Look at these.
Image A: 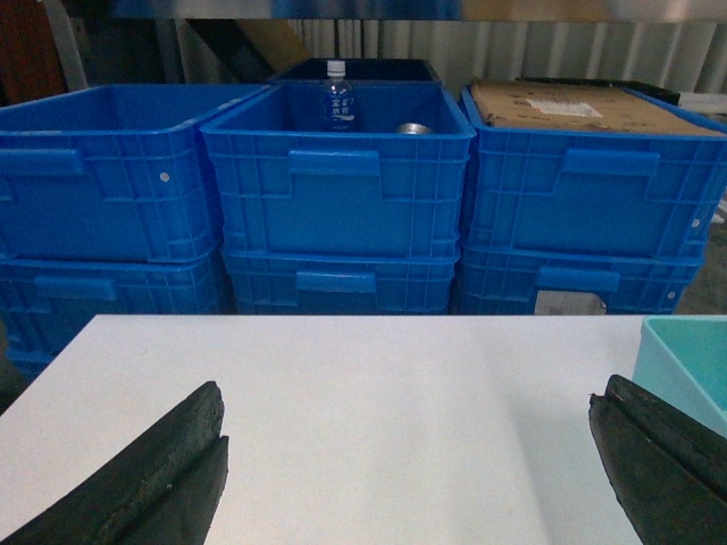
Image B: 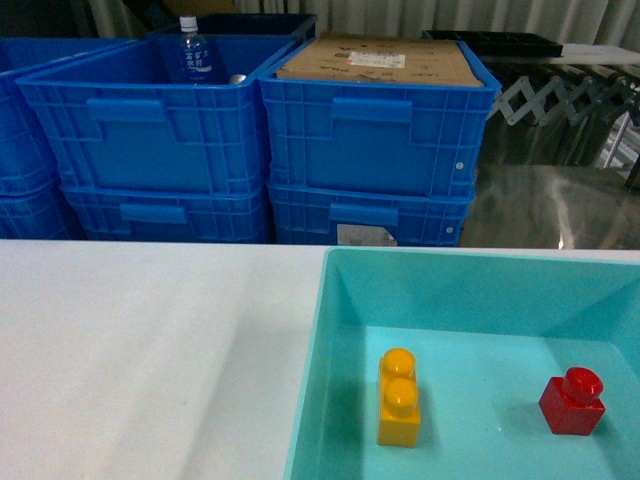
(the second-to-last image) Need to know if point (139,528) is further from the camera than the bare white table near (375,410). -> No
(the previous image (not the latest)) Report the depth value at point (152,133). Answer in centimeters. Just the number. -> 48.6
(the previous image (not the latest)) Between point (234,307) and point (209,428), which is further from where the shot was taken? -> point (234,307)
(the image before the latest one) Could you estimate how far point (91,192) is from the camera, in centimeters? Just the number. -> 52.5
